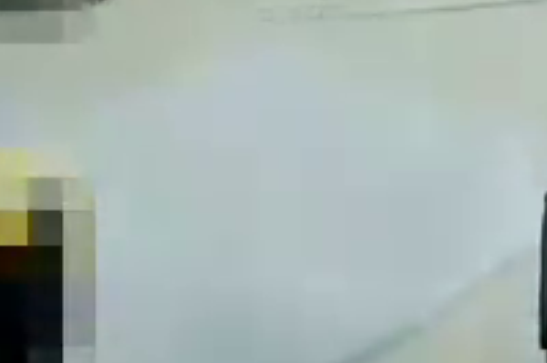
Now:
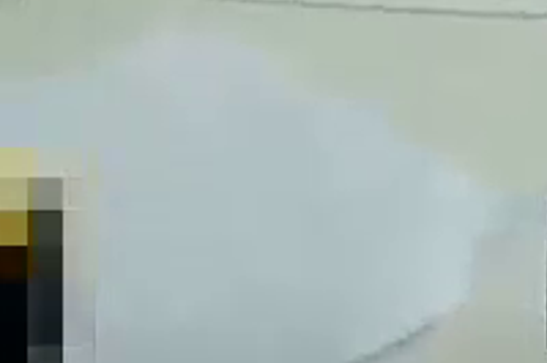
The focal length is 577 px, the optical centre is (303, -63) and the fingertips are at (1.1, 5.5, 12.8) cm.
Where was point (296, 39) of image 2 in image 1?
[338, 48]
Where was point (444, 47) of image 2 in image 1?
[478, 39]
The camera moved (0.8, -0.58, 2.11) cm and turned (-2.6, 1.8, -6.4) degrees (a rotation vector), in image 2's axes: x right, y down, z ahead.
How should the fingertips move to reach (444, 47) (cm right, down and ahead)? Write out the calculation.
Same point in image 1: (478, 39)
Lens distortion: too large to triangulate
Estimated depth ≈ 32.3 cm
Right of the camera ≈ 8.2 cm
Down from the camera ≈ 6.4 cm
Offset = (right, down, depth) − fingertips = (8.2, 6.4, 32.3) − (1.1, 5.5, 12.8) = (7.1, 0.9, 19.5) cm
Would the fingertips close on that exact spot? no
